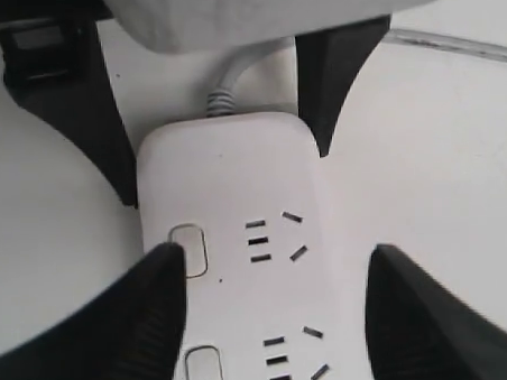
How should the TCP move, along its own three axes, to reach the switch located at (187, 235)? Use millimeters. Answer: 30 millimeters left, 22 millimeters down and 75 millimeters forward
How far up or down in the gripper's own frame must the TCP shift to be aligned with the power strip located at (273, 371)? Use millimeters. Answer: 59 millimeters down
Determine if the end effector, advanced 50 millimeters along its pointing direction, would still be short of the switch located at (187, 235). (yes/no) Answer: Yes
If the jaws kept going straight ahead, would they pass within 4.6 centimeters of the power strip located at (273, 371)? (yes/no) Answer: No
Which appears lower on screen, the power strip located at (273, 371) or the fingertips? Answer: The power strip located at (273, 371)
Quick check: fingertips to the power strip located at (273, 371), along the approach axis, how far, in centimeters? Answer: 4.9 centimeters
